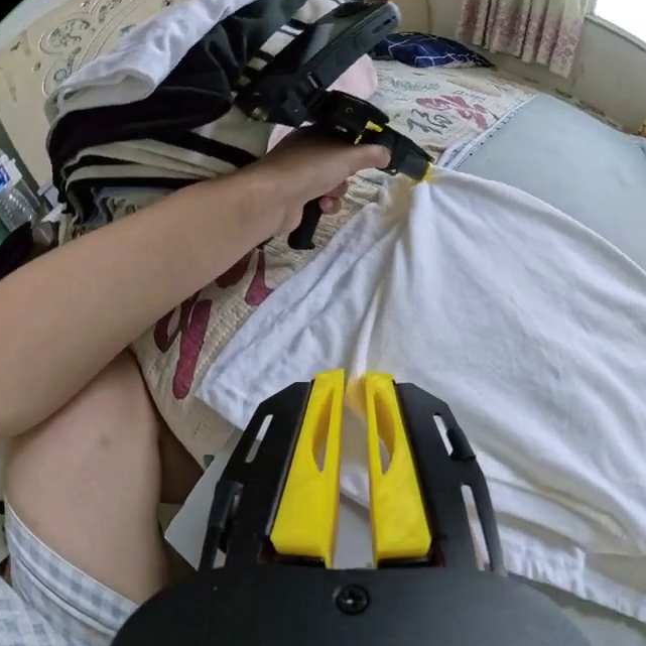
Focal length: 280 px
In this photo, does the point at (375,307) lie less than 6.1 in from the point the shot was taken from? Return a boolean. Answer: false
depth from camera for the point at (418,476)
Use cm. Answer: Its depth is about 6.7 cm.
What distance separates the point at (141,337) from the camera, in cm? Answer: Roughly 27.2 cm from the viewpoint.
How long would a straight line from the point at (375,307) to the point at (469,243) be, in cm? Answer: About 12.2 cm apart.
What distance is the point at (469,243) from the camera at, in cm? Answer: Depth: 25.3 cm.
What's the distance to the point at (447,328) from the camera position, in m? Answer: That's 0.206 m.
